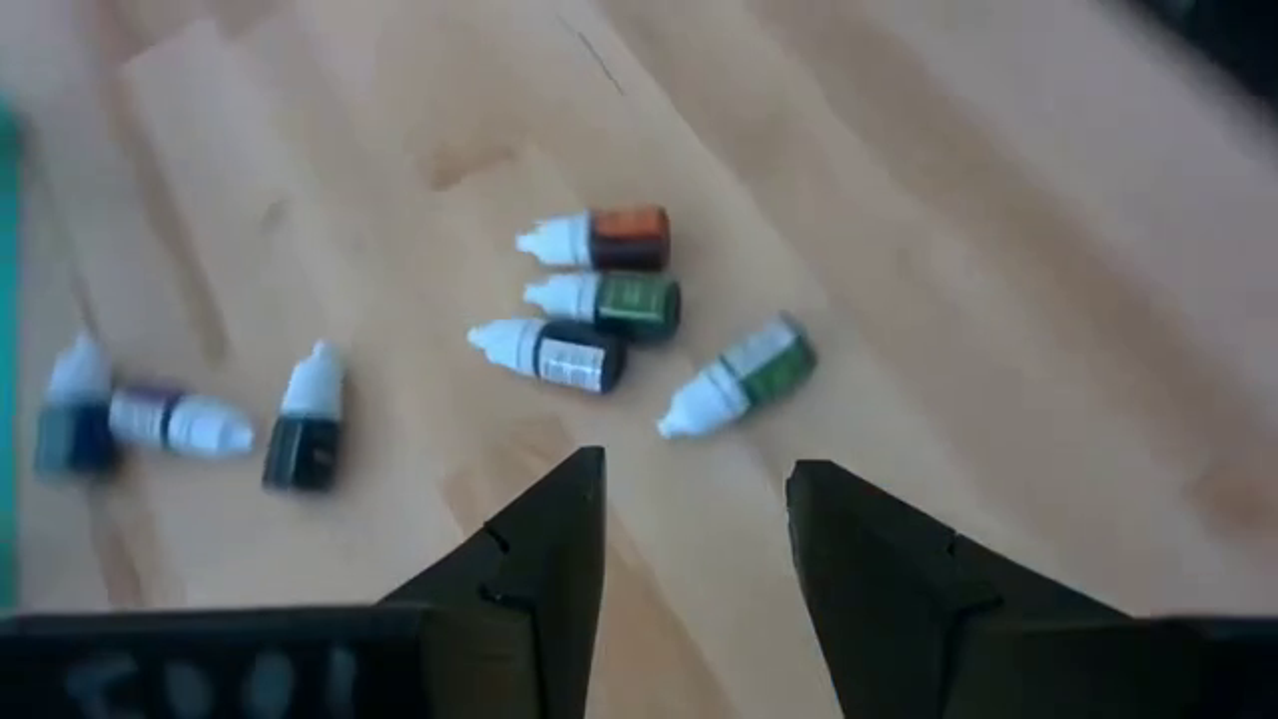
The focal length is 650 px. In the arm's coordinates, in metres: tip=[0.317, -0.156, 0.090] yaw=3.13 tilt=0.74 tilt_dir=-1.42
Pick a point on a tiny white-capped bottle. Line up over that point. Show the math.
Tiny white-capped bottle: at (765, 366)
Spot straight below the gripper: (723, 538)
Error right in the image ≈ 0.015 m
Error up in the image ≈ 0.043 m
Image right, in the arm's axes = (cos(yaw), sin(yaw)) = (cos(3.13), sin(3.13)) = (-1.000, 0.012)
Image up, in the arm's axes = (-sin(yaw), cos(yaw)) = (-0.012, -1.000)
Move = error right × image right + error up × image up = 0.015 × (-1.000, 0.012) + 0.043 × (-0.012, -1.000) = (-0.016, -0.043) m
Goal = tip + move = (0.317, -0.156) + (-0.016, -0.043) = (0.301, -0.199) m
Distance to move = √((-0.016)² + (-0.043)²) = 0.046 m
Already lined up (within 0.02 m)? 0.046 ≥ 0.02, so no
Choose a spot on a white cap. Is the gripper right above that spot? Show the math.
White cap: at (556, 242)
Spot straight below the gripper: (723, 538)
Error right in the image ≈ -0.048 m
Error up in the image ≈ 0.088 m
Image right, in the arm's axes = (cos(yaw), sin(yaw)) = (cos(3.13), sin(3.13)) = (-1.000, 0.012)
Image up, in the arm's axes = (-sin(yaw), cos(yaw)) = (-0.012, -1.000)
Move = error right × image right + error up × image up = -0.048 × (-1.000, 0.012) + 0.088 × (-0.012, -1.000) = (0.047, -0.089) m
Goal = tip + move = (0.317, -0.156) + (0.047, -0.089) = (0.364, -0.245) m
Distance to move = √(0.047² + (-0.089)²) = 0.101 m
Lined up (within 0.02 m)? 0.101 ≥ 0.02, so no
